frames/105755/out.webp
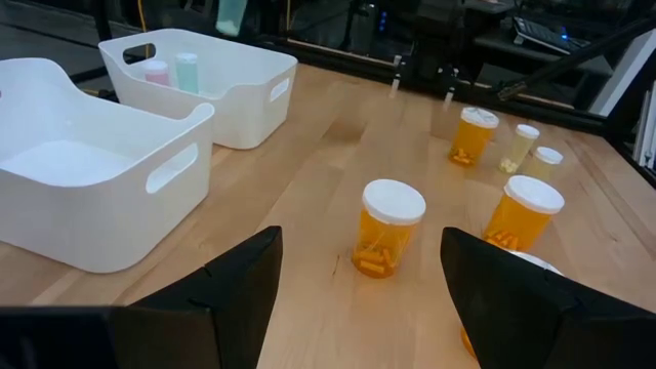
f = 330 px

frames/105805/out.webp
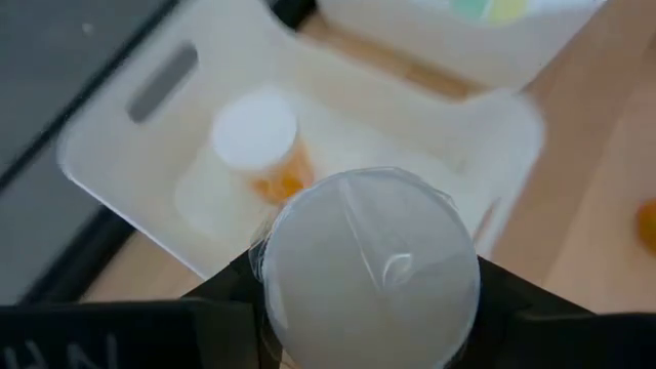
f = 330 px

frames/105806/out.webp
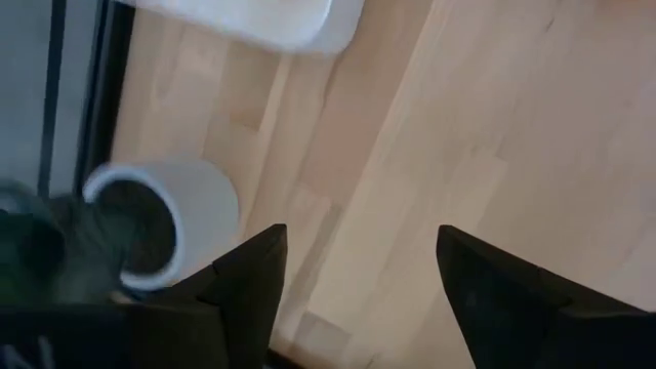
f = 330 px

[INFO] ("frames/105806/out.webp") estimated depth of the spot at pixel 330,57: 25.6 cm
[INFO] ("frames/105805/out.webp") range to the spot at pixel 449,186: 21.5 cm
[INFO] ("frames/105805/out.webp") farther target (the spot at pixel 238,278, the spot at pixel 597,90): the spot at pixel 597,90
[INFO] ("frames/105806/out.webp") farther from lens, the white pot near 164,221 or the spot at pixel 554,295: the white pot near 164,221
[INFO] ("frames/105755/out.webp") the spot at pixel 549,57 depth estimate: 82.6 cm
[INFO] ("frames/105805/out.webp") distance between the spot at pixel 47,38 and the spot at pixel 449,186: 156.6 cm
